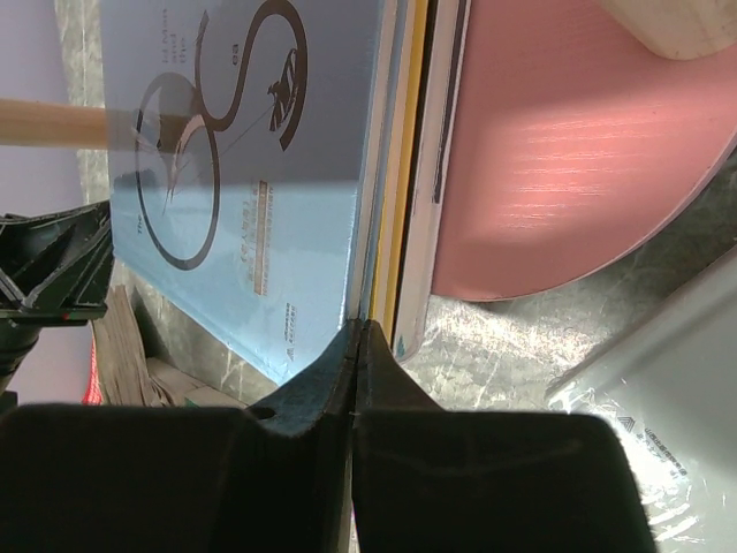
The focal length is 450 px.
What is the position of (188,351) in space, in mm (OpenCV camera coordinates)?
(-182, 74, 432)

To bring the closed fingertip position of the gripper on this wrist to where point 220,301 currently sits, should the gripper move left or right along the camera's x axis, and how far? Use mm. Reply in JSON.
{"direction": "left", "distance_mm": 62}

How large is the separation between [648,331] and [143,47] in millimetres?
245

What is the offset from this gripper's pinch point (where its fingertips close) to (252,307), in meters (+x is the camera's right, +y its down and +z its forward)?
(-0.043, -0.006, 0.026)

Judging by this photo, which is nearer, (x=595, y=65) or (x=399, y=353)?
(x=595, y=65)

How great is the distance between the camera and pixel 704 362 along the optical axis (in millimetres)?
125

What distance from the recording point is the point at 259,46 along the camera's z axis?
0.153 metres

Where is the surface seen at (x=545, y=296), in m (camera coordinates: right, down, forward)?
(0.067, 0.009, 0.181)

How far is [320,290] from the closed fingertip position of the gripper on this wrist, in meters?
0.019

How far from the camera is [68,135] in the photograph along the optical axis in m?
0.308

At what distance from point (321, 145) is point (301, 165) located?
0.46 inches

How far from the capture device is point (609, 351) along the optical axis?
0.471 ft

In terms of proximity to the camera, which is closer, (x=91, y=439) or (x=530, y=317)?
(x=91, y=439)

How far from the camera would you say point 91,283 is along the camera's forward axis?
30.4 centimetres

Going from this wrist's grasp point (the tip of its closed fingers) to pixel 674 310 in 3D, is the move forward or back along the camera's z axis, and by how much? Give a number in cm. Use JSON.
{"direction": "back", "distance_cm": 1.9}

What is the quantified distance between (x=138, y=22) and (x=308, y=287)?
0.170 meters

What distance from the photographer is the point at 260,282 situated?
0.170 meters

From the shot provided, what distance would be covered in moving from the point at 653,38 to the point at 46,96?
0.706m

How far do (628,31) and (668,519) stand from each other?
0.464 ft

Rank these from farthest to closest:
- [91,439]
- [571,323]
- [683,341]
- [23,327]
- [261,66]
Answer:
[23,327] → [571,323] → [261,66] → [683,341] → [91,439]

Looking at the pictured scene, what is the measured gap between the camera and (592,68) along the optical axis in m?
0.131

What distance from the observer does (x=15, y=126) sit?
28.5 cm

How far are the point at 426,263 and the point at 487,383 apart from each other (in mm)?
72

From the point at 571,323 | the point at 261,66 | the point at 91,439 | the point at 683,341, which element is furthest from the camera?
the point at 571,323

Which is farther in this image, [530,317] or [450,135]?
[530,317]

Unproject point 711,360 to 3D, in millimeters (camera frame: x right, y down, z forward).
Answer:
(92, 24, 124)

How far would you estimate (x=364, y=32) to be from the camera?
122mm
